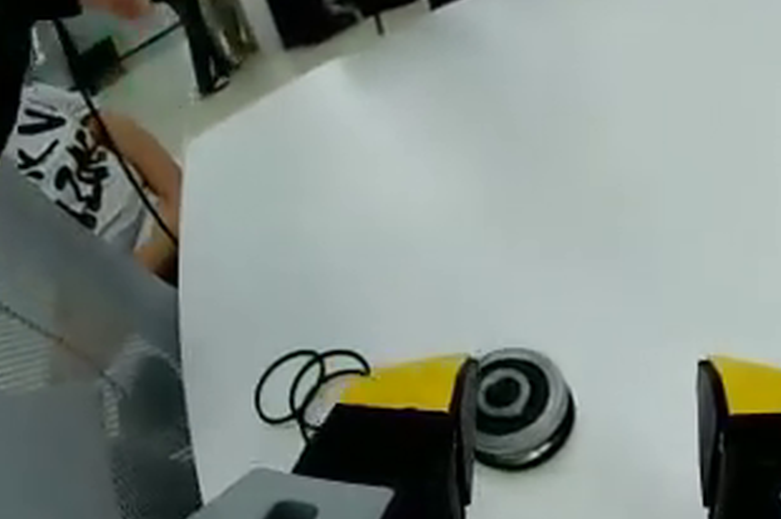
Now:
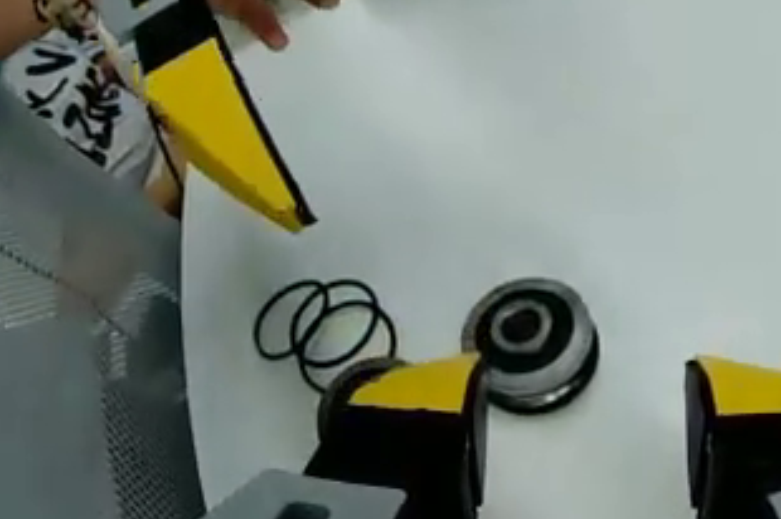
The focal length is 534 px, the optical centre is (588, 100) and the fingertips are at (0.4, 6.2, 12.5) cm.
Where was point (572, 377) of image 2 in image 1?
[552, 435]
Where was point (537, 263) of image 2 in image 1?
[513, 321]
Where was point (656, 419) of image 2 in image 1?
[637, 467]
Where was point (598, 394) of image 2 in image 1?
[577, 450]
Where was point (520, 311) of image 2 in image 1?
[501, 379]
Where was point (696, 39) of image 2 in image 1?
[667, 100]
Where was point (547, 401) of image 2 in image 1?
[530, 458]
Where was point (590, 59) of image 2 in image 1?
[565, 122]
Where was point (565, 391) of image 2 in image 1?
[546, 448]
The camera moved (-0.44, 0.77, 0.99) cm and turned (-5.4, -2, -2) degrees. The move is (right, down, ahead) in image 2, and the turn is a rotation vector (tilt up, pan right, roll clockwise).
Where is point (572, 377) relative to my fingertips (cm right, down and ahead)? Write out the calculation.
In image 1: (552, 435)
Lens distortion: too large to triangulate
Estimated depth ≈ 14.3 cm
Right of the camera ≈ -0.5 cm
Down from the camera ≈ 8.2 cm
From the fingertips = (right, down, depth) - fingertips = (-0.5, 8.2, 14.3) - (0.4, 6.2, 12.5) = (-0.9, 2.0, 1.8) cm
Is that point where the fingertips would close? no
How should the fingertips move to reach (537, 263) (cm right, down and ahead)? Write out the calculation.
In image 1: (513, 321)
Lens distortion: too large to triangulate
Estimated depth ≈ 19.8 cm
Right of the camera ≈ -1.9 cm
Down from the camera ≈ 6.3 cm
From the fingertips = (right, down, depth) - fingertips = (-1.9, 6.3, 19.8) - (0.4, 6.2, 12.5) = (-2.3, 0.1, 7.3) cm
Is that point where the fingertips would close? no
